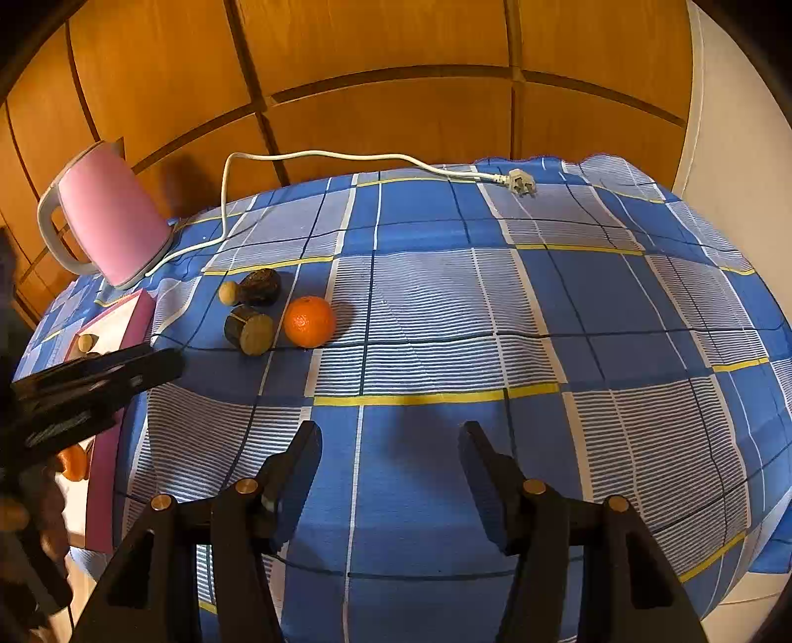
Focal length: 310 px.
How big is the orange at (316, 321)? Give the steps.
Real size ≈ 3.9 cm
Edges: (283, 321), (335, 321)
Size in the image = 335 − 283 = 52 px
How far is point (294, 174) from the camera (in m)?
0.441
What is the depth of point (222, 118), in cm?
33.8
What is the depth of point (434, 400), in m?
0.190
